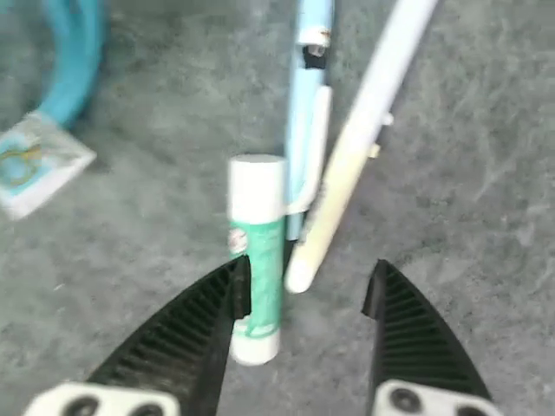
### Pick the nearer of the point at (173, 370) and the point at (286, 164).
Should be the point at (173, 370).

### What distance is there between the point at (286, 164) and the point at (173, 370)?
Approximately 3.3 inches.

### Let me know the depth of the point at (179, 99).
Around 5.7 inches.

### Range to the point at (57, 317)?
Estimated at 6.7 inches.

